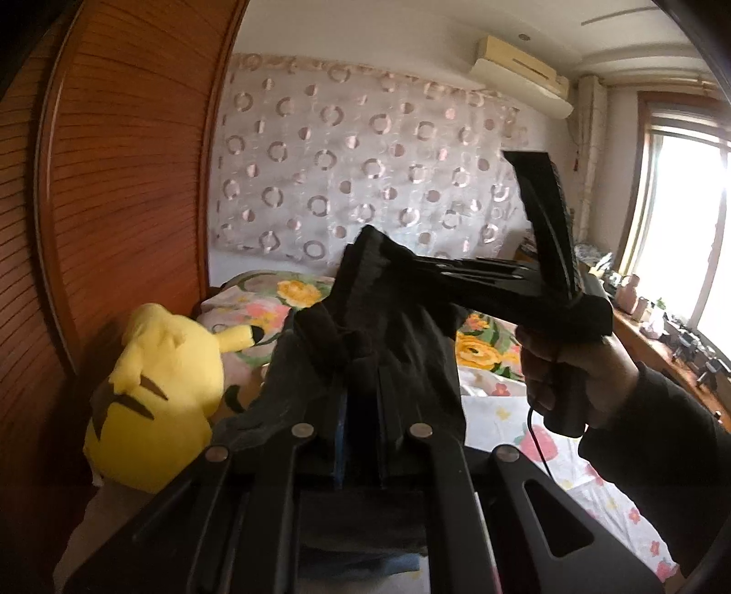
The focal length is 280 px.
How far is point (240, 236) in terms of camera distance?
1845 mm

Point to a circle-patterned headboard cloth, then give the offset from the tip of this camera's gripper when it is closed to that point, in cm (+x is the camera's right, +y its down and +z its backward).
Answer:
(366, 169), offset (1.5, -92.8, -159.4)

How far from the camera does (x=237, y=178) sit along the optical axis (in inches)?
64.99

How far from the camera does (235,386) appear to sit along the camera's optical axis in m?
0.563

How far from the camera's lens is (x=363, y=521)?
0.319 feet

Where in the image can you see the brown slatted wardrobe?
[128,183]

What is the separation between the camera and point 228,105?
138.7cm

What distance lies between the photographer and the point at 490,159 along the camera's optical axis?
5.559ft

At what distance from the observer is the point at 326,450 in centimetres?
7.0

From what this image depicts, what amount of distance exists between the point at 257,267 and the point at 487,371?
5.664ft

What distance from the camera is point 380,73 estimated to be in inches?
55.23

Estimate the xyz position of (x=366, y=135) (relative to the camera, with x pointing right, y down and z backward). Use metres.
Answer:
(0.015, -1.105, -1.610)

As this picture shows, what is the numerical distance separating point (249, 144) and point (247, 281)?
1079 mm

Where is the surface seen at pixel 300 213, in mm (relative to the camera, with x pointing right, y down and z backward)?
(-431, -619, -1819)

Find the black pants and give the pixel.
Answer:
(393, 320)

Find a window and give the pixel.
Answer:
(685, 220)

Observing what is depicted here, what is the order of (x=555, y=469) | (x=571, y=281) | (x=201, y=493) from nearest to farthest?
(x=201, y=493)
(x=571, y=281)
(x=555, y=469)

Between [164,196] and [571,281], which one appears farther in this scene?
[164,196]

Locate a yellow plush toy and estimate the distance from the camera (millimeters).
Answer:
(156, 393), 345 millimeters

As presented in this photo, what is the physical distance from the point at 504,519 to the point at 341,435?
2.05 inches

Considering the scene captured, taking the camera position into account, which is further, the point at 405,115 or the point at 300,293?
the point at 405,115

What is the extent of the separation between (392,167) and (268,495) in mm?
1946
